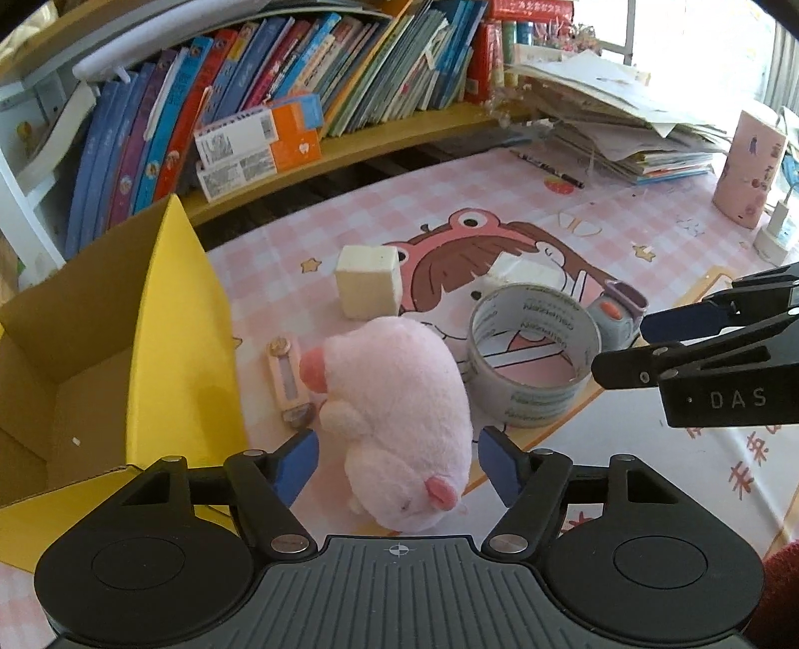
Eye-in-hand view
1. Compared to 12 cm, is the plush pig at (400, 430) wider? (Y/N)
N.
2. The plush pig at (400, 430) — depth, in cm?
16
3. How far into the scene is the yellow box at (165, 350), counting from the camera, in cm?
15
